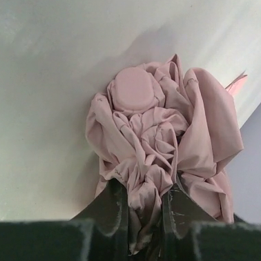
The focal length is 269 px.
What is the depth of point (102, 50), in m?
0.100
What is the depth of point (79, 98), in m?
0.107
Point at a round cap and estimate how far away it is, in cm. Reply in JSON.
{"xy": [134, 91], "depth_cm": 11.2}
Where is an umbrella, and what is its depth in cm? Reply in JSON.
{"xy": [162, 132], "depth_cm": 10.7}
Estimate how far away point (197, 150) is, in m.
0.110
